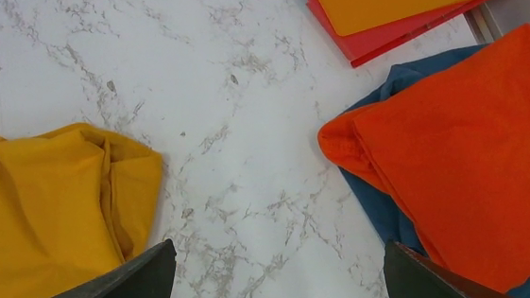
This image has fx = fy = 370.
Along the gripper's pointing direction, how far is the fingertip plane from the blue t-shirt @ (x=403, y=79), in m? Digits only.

0.219

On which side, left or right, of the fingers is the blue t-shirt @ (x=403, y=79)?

right

